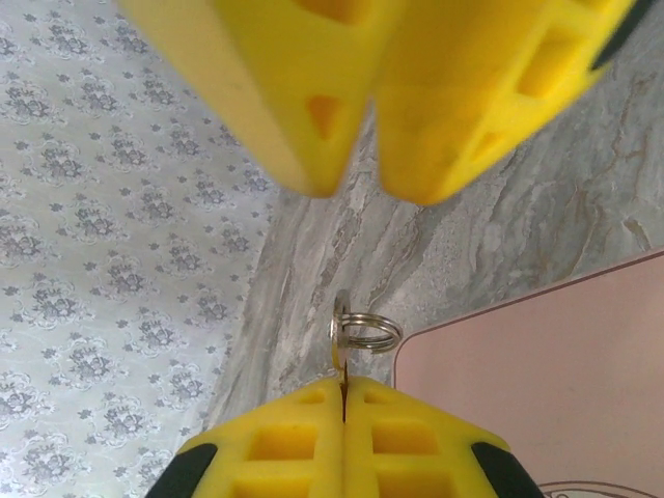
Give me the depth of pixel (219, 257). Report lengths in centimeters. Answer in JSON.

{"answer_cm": 64.6}

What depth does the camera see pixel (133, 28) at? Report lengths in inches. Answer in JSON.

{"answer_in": 24.8}

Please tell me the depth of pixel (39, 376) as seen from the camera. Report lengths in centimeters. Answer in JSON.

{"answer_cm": 49.1}

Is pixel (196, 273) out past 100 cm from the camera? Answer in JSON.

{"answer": false}

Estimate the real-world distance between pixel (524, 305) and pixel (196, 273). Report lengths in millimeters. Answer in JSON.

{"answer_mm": 491}

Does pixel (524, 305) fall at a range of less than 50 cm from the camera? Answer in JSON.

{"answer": true}

